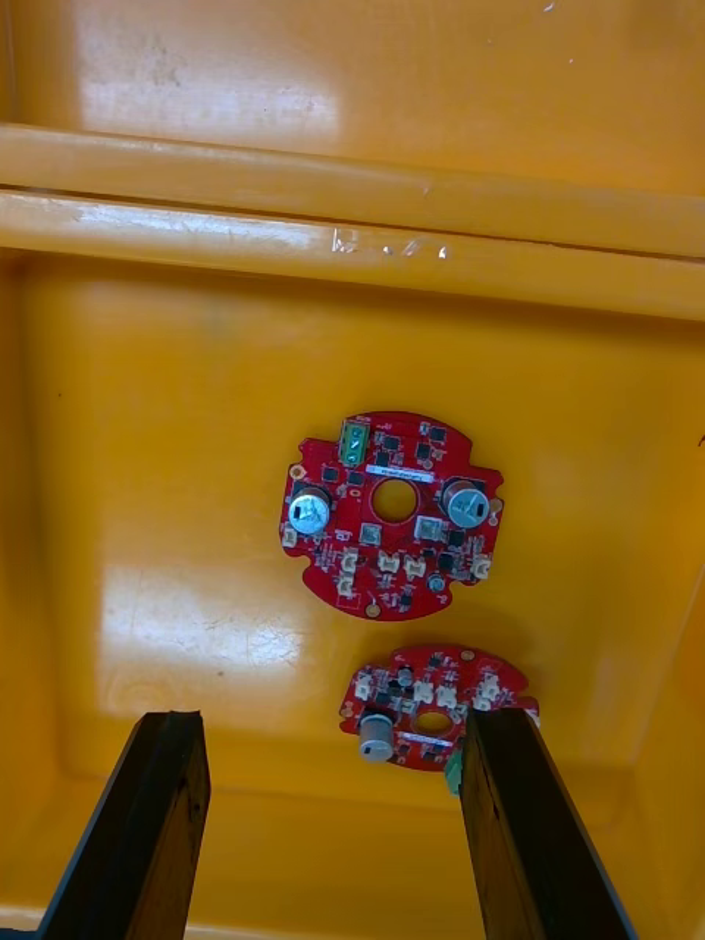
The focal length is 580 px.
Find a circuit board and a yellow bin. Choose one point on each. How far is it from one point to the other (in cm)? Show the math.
Circuit board: at (329, 507), depth ≈ 23.9 cm
Yellow bin: at (187, 250), depth ≈ 16.0 cm
Gap across the image ≈ 8.8 cm
Depth gap = 23.9 - 16.0 = 7.9 cm
Total distance = sqrt(gap across the image^2 + depth gap^2) = sqrt(8.8^2 + 7.9^2) = 11.8 cm
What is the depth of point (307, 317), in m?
0.227
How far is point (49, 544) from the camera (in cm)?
26.5
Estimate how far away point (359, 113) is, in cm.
20.4
